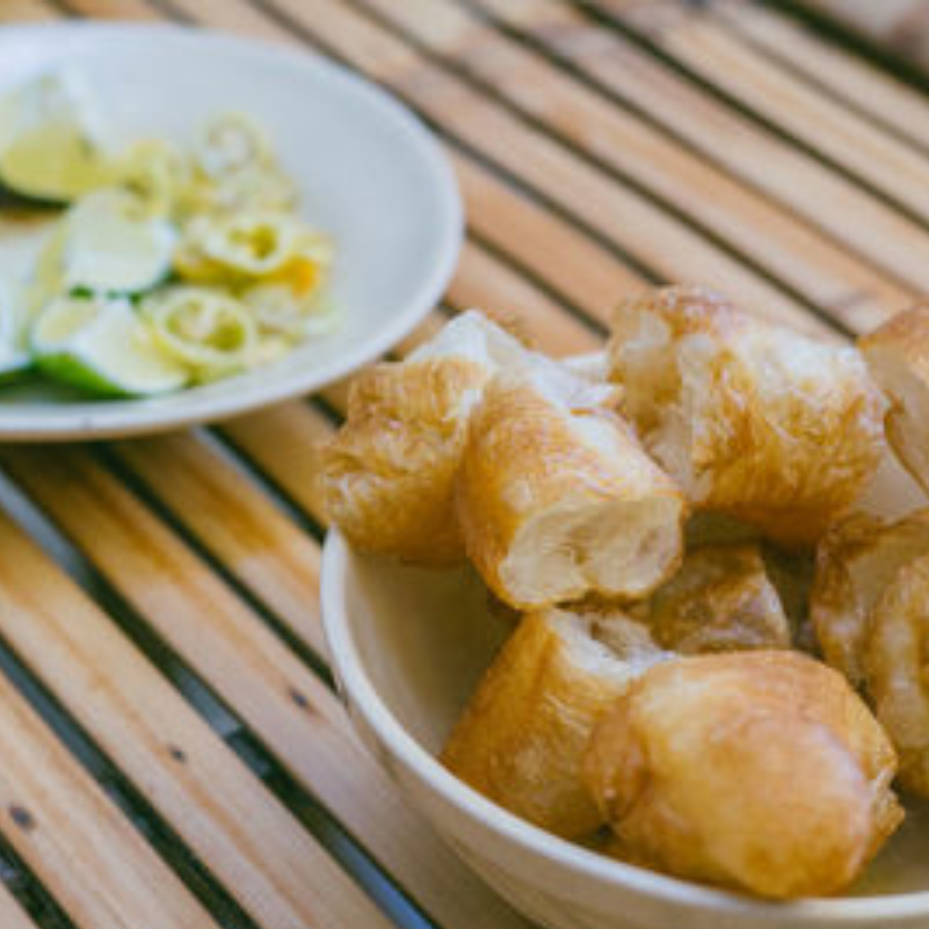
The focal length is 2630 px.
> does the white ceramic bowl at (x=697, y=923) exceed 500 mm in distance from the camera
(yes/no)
no
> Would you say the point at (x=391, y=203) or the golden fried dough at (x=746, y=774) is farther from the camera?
Farther: the point at (x=391, y=203)
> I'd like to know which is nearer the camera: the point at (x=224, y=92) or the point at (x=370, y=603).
Pretty sure it's the point at (x=370, y=603).
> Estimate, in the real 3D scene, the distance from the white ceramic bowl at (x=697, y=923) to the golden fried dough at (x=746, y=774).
The distance is about 24 mm.
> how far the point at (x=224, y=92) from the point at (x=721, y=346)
That's roughly 283 mm.
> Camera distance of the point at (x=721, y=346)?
440 mm or so.
